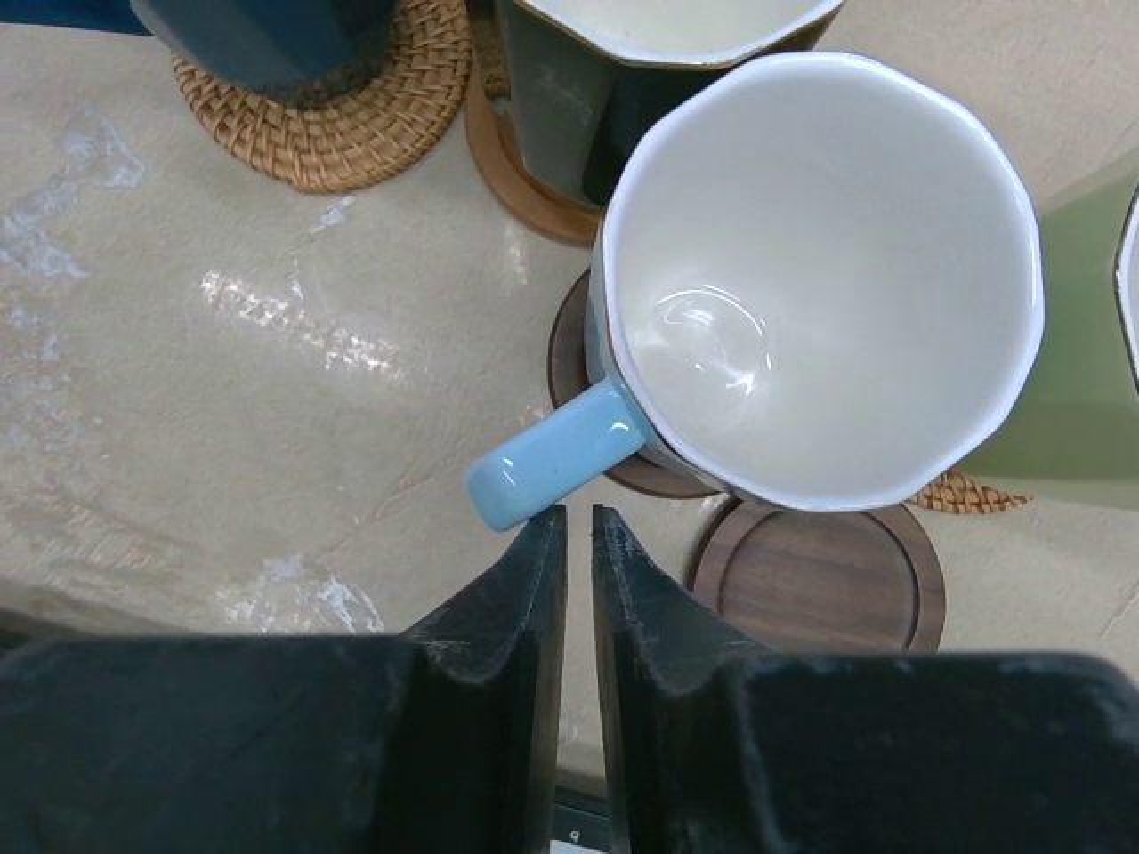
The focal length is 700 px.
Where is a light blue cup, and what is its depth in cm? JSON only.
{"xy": [864, 230], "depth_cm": 14.6}
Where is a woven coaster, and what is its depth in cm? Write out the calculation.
Position in the image: (342, 146)
Edges: (213, 136), (468, 72)
Size in pixels = sqrt((468 - 213)^2 + (136 - 72)^2) = 263 px
True size: about 8.8 cm
Depth = focal length * true size / size in pixels = 700 * 8.8 / 263 = 23.4 cm
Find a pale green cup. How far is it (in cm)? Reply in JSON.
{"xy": [1065, 445], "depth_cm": 15.1}
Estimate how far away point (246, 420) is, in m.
0.233
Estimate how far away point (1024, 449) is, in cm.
16.7
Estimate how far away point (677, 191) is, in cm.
13.7
